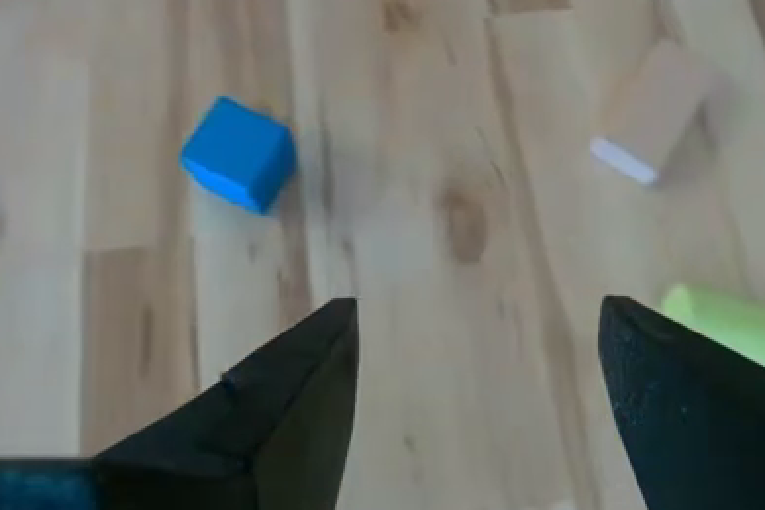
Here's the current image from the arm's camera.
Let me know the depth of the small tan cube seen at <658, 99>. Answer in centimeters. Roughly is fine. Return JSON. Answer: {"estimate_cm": 27}
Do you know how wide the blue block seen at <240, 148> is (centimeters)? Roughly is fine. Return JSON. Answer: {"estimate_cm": 4}
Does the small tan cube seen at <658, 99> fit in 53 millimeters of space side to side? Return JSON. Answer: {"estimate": true}
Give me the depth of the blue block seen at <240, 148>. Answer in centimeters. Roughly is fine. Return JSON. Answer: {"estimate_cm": 24}
